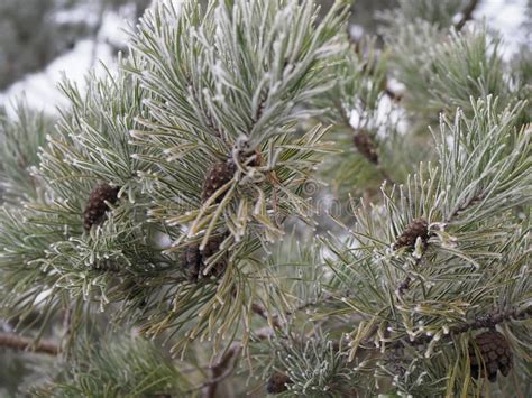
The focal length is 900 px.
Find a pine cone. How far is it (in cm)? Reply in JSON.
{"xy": [491, 355], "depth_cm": 77.9}
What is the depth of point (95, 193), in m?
0.834
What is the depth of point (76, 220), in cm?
85.5
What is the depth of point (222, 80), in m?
0.672
